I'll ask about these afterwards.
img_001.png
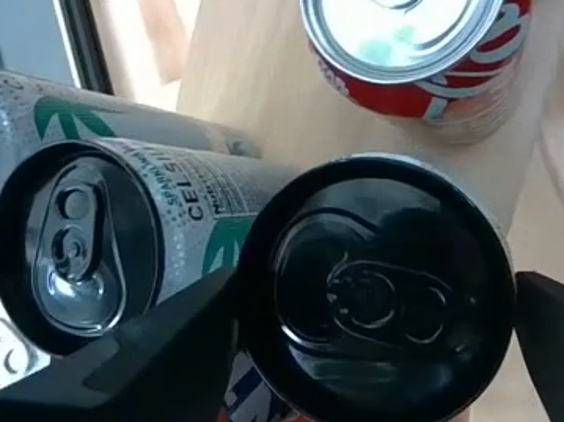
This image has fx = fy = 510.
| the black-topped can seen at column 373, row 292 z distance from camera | 9.9 centimetres |
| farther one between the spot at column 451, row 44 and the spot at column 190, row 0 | the spot at column 190, row 0 |
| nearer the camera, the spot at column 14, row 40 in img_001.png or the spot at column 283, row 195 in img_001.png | the spot at column 283, row 195 in img_001.png |
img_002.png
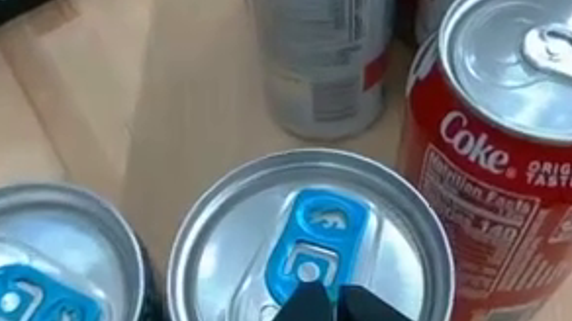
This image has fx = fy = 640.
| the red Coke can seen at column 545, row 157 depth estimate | 14.2 centimetres |
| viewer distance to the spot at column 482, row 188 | 15.2 centimetres |
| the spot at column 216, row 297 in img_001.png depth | 9.0 centimetres |
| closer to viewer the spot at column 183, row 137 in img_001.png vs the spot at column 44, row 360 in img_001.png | the spot at column 44, row 360 in img_001.png |
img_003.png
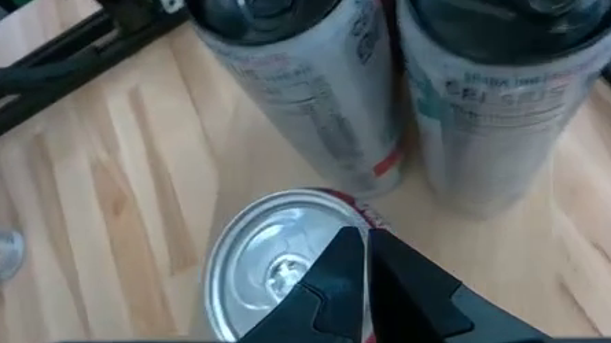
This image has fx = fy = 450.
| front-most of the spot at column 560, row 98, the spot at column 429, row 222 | the spot at column 560, row 98 |
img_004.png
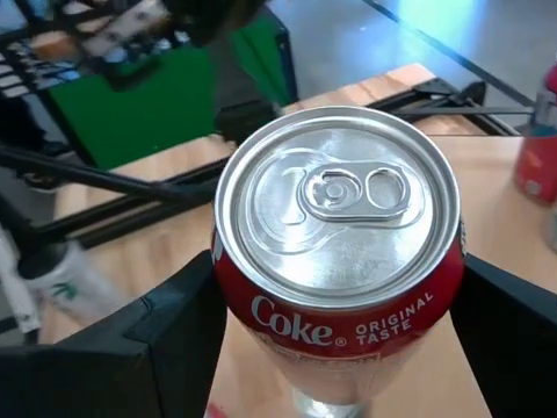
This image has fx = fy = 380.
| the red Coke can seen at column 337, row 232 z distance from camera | 7.9 centimetres |
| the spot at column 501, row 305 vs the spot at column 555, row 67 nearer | the spot at column 501, row 305 |
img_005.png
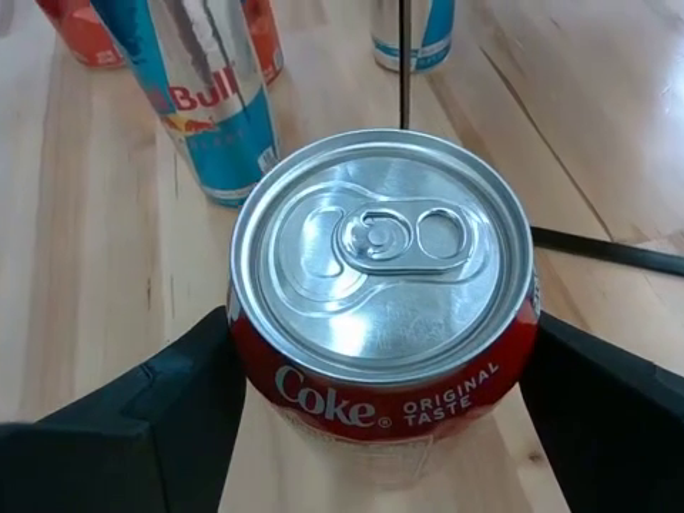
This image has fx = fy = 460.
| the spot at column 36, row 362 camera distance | 22.3 centimetres |
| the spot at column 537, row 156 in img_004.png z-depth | 28.8 centimetres |
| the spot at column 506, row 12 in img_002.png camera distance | 16.0 centimetres |
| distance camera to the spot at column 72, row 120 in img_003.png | 55.2 centimetres |
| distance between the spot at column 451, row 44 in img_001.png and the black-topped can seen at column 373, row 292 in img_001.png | 6.6 centimetres |
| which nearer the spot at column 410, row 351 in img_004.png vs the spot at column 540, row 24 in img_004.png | the spot at column 410, row 351 in img_004.png |
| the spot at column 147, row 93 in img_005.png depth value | 19.7 centimetres |
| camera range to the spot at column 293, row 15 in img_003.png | 12.2 centimetres |
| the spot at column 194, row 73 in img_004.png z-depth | 141.0 centimetres |
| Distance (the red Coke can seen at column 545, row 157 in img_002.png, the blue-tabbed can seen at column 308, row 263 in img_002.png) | 6.0 centimetres |
